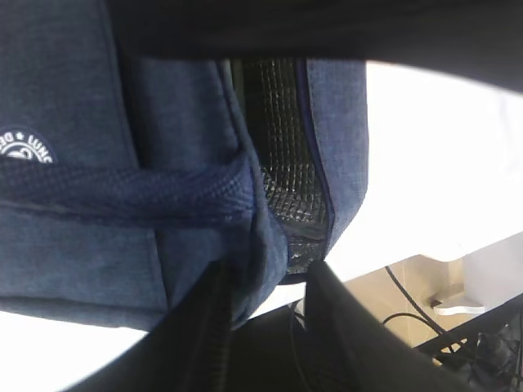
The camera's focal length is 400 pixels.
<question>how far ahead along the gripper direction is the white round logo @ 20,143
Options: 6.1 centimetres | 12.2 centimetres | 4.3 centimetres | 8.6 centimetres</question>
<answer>6.1 centimetres</answer>
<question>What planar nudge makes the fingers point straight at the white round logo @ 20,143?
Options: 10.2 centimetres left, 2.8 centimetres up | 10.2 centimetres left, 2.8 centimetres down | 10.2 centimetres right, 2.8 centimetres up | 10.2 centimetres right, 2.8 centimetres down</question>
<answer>10.2 centimetres left, 2.8 centimetres up</answer>
